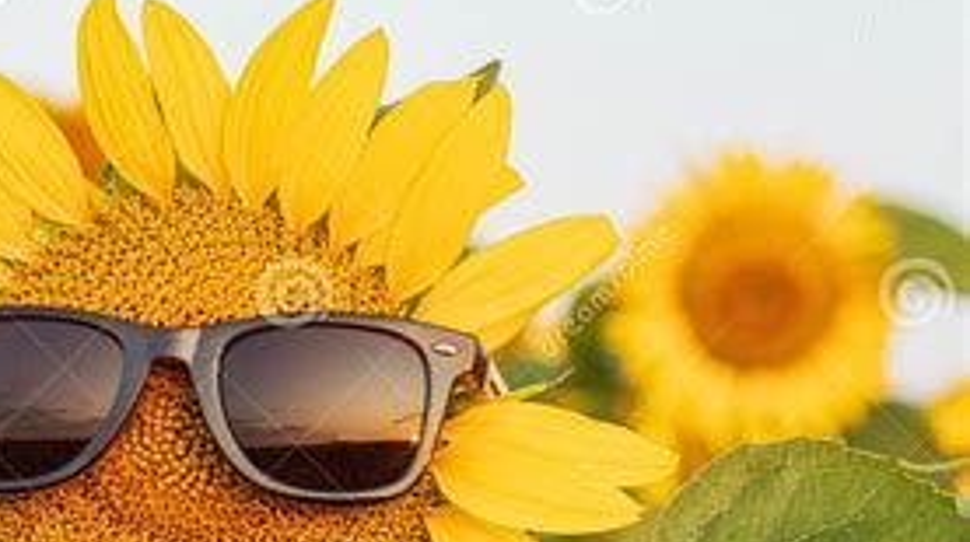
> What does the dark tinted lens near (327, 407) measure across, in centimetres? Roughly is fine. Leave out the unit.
5
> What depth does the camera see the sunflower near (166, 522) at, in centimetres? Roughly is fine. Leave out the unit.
83
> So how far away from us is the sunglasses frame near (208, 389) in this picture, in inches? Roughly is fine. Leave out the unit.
32
